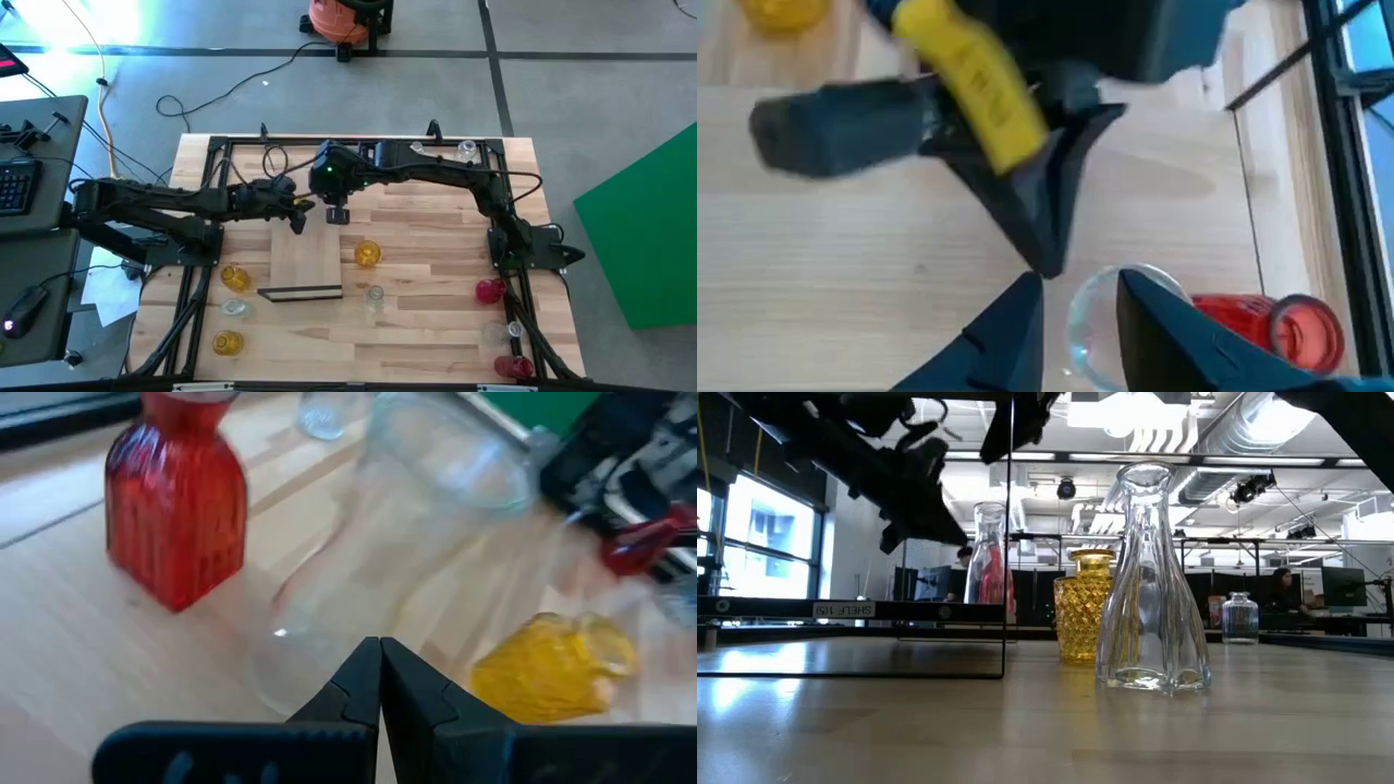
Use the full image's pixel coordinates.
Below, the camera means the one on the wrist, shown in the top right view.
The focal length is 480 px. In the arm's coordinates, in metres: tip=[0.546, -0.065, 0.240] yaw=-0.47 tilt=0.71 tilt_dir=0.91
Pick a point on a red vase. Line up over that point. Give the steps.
Red vase: pixel (1289, 330)
Spot straight below the gripper: (1000, 344)
Gap right in the picture ~ 0.119 m
Gap up in the picture ~ 0.001 m
Picture right, in the arm's axes = (cos(yaw), sin(yaw)) = (cos(-0.47), sin(-0.47)) = (0.892, -0.453)
Picture up, in the arm's axes = (-sin(yaw), cos(yaw)) = (0.453, 0.892)
Move = gap right * picture right + gap up * picture up = 0.119 * (0.892, -0.453) + 0.001 * (0.453, 0.892) = (0.107, -0.053) m
New position = tip + move = (0.546, -0.065) + (0.107, -0.053) = (0.653, -0.118) m
Distance to move = sqrt(0.107**2 + (-0.053)**2) = 0.119 m
Lined up to begin with (within 0.02 m)? 0.119 >= 0.02, so no
